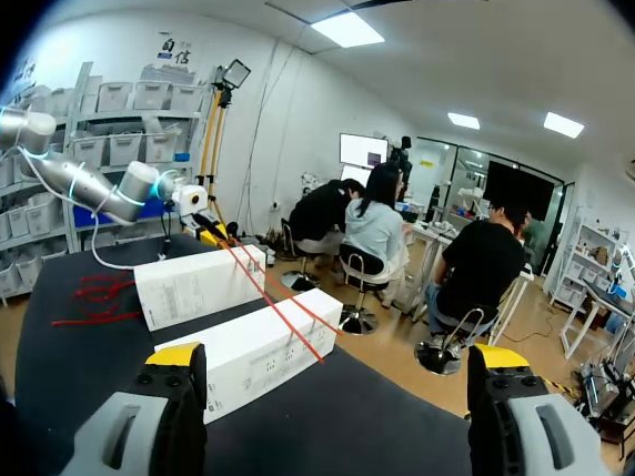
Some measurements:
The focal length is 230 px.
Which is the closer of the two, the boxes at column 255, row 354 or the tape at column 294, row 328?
The boxes.

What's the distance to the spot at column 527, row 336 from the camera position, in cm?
154 cm.

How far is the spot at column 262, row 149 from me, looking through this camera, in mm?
2623 mm.

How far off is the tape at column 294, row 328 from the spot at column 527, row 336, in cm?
271 cm.

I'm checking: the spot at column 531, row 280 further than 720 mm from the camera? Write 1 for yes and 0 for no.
1

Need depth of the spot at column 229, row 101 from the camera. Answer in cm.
172 cm.

